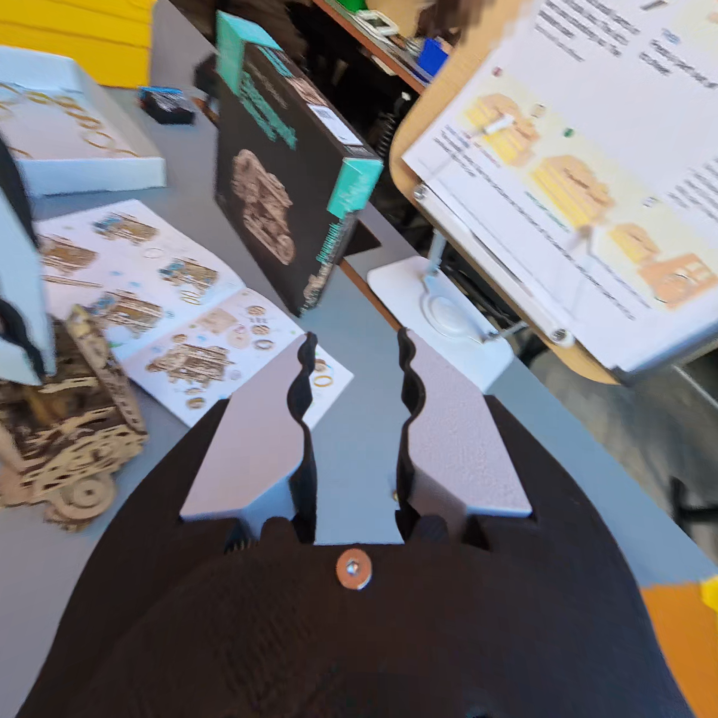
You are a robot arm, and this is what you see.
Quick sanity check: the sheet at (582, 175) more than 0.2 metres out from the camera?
yes
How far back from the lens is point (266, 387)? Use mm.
approximately 97 millimetres
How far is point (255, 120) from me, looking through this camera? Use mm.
approximately 259 millimetres
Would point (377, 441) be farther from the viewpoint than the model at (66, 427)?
yes
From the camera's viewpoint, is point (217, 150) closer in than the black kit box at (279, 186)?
no
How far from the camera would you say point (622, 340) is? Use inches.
approximately 10.2 inches
